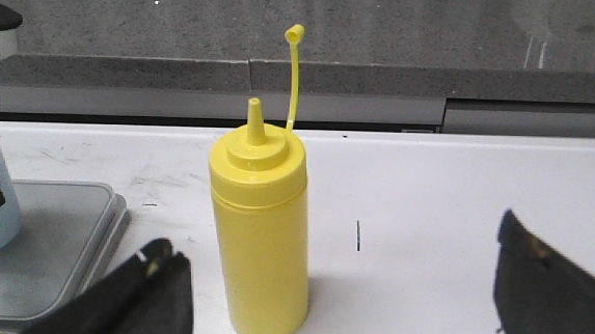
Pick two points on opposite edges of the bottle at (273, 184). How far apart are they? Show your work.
True size ≈ 5.9 cm
Opposite edges: (211, 186), (308, 184)
Size in pixels = √((308 − 211)² + (186 − 184)²) = 97 px
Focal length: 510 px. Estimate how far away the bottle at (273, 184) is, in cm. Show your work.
Depth = focal length × true size ÷ size in pixels = 510 × 5.9 ÷ 97 = 31.0 cm
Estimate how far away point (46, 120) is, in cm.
61.5
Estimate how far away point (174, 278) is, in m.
0.091
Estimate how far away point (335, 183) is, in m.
0.539
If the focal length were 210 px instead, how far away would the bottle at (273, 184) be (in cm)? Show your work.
Depth = focal length × true size ÷ size in pixels = 210 × 5.9 ÷ 97 = 12.8 cm
